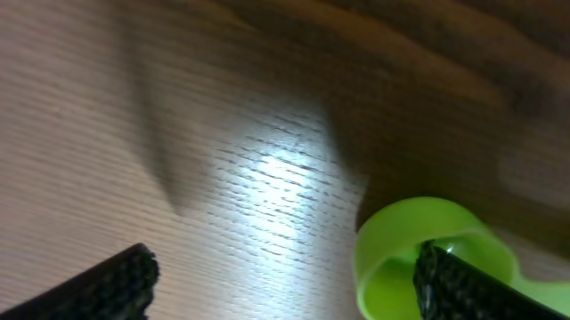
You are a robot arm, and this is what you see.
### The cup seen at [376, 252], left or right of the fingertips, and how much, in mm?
right: 27

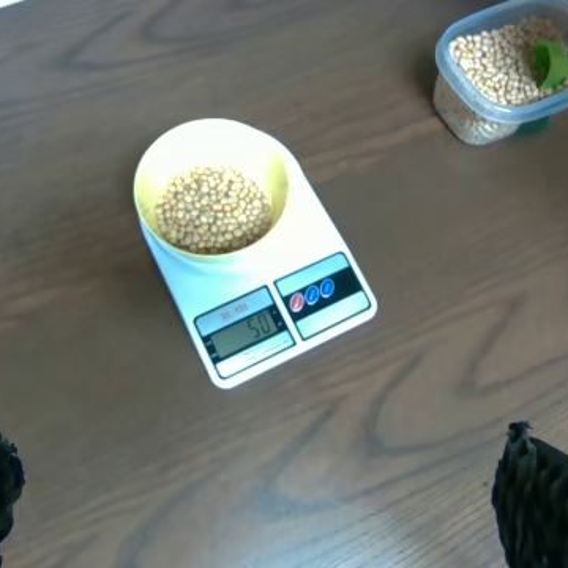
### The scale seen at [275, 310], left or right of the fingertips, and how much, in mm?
right: 10

